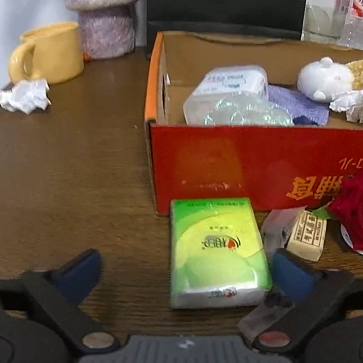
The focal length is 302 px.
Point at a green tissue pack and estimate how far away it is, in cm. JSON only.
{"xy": [217, 255], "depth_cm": 15.2}
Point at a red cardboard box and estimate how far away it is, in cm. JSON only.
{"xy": [270, 166], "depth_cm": 17.3}
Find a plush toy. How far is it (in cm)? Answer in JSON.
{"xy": [358, 79], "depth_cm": 29.7}
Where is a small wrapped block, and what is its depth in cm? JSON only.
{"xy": [308, 235], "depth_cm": 17.2}
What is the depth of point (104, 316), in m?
0.14
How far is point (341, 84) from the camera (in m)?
0.30
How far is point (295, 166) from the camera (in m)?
0.17
